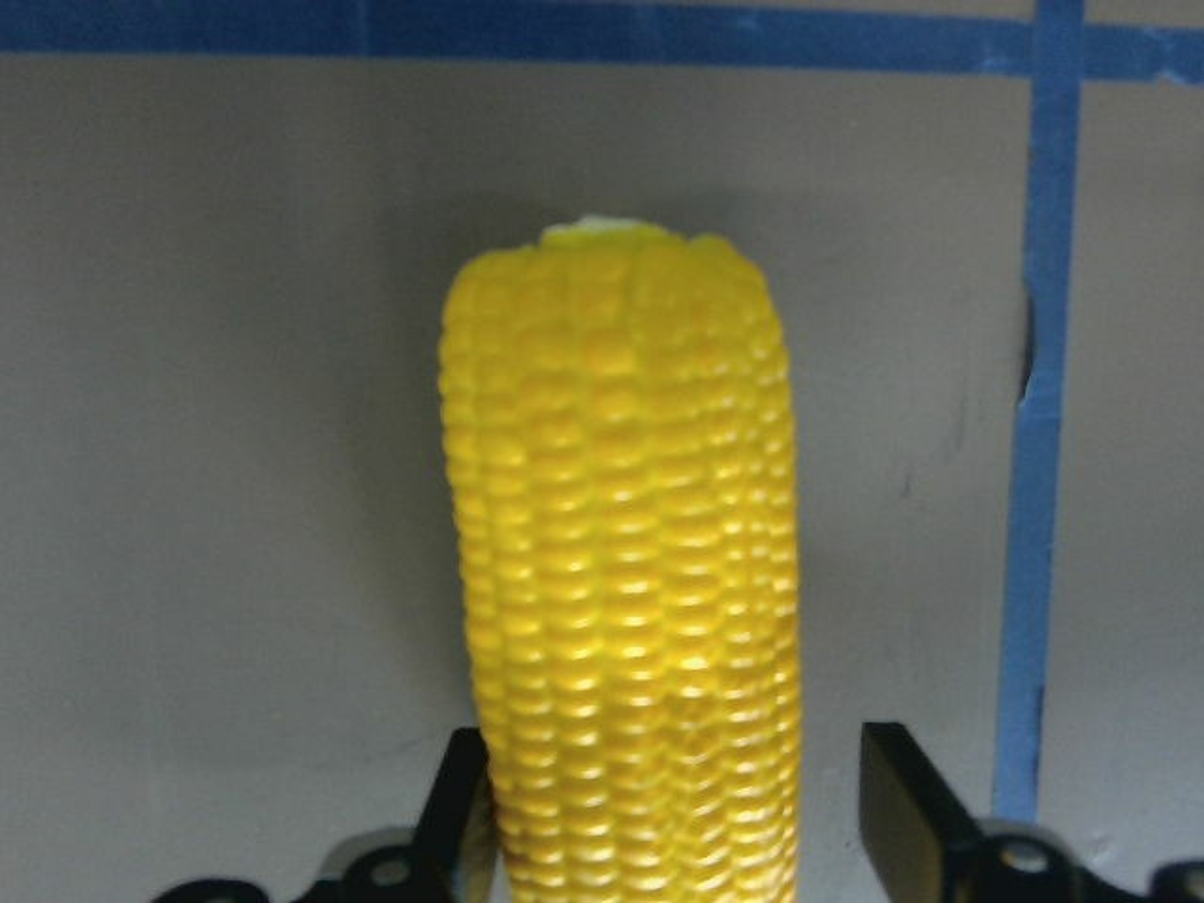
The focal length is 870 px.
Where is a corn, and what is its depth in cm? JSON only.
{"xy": [616, 390], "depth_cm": 10.9}
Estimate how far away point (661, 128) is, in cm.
14.7
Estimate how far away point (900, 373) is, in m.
0.160
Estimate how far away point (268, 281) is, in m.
0.141
